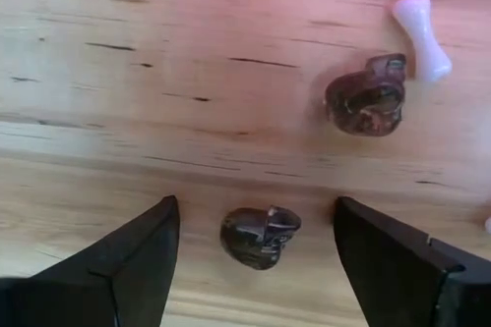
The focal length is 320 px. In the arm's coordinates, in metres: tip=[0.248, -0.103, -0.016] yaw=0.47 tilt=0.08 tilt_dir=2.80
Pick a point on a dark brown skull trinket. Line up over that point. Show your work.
Dark brown skull trinket: at (259, 237)
Where the gripper would land: (261, 210)
Gap right in the image ≈ -0.001 m
Gap up in the image ≈ -0.004 m
Image right, in the arm's axes = (cos(yaw), sin(yaw)) = (cos(0.47), sin(0.47)) = (0.892, 0.453)
Image up, in the arm's axes = (-sin(yaw), cos(yaw)) = (-0.453, 0.892)
Move = gap right × image right + gap up × image up = -0.001 × (0.892, 0.453) + (-0.004) × (-0.453, 0.892) = (0.001, -0.004) m
New position = tip + move = (0.248, -0.103) + (0.001, -0.004) = (0.249, -0.107) m
Distance to move = √(0.001² + (-0.004)²) = 0.004 m
Already lined up (within 0.02 m)? 0.004 < 0.02, so yes
